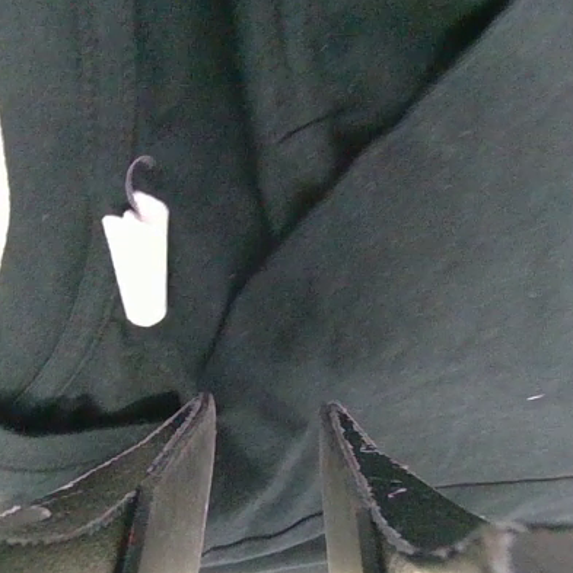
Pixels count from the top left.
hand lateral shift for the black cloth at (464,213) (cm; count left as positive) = -4.7
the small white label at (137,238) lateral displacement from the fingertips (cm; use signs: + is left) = 2.9
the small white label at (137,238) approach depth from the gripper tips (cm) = 1.9
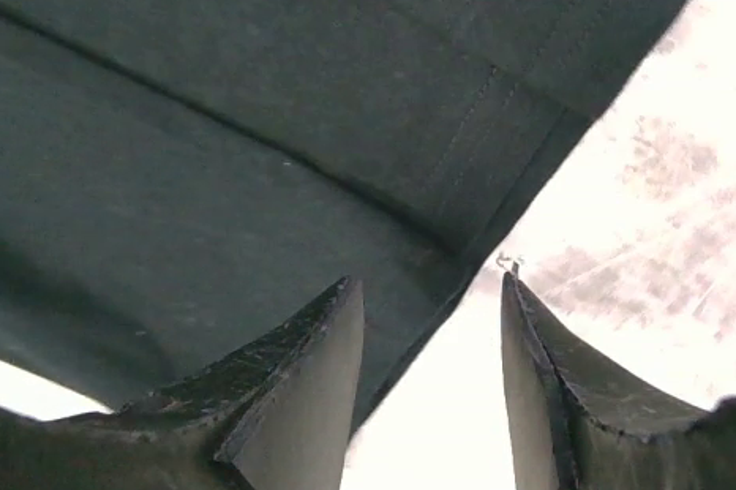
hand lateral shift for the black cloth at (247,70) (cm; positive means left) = 4.8
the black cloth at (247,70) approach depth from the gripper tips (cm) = 4.8
